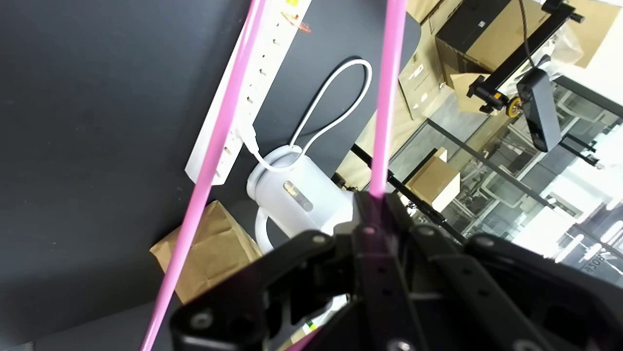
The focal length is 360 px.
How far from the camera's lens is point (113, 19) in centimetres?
34.0

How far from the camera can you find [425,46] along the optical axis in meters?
2.513

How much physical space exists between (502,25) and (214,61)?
7.671 ft

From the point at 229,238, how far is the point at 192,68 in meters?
0.279

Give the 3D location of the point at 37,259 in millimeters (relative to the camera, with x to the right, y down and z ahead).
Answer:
(-359, 106, 465)

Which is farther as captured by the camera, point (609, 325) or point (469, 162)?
point (469, 162)

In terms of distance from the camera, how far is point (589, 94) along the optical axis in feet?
10.427

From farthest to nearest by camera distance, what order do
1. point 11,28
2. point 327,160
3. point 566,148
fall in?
point 566,148, point 327,160, point 11,28

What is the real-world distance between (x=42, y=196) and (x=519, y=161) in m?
4.865

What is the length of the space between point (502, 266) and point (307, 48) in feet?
1.621

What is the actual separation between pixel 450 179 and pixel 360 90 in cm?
121.2

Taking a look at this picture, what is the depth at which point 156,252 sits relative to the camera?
61.2 cm

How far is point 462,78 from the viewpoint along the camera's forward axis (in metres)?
2.475

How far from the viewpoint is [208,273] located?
1.803 feet

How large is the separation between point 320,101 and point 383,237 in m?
0.562

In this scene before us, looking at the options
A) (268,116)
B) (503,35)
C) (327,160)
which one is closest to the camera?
(268,116)

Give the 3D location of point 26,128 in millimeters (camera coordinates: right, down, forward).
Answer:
(-280, -47, 348)

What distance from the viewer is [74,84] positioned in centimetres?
35.2

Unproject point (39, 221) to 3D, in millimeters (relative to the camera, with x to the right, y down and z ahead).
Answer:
(-328, 52, 427)

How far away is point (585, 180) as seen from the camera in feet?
12.211

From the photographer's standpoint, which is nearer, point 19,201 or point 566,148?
point 19,201

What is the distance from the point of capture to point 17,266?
0.452m

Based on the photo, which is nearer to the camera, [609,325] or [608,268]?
[609,325]
